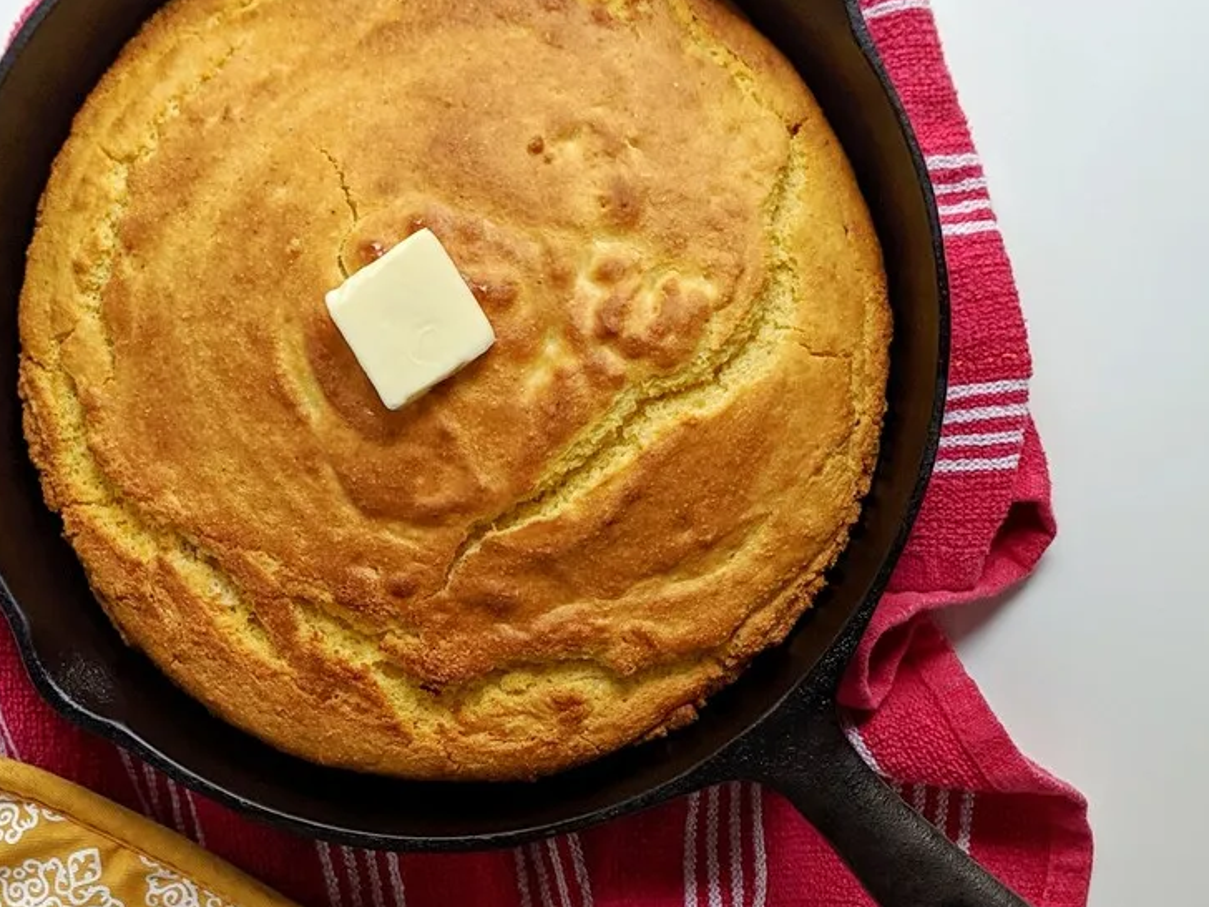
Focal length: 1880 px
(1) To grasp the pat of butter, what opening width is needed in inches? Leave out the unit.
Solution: 1.4
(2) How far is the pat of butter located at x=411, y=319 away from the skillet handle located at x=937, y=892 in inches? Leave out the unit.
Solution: 8.0
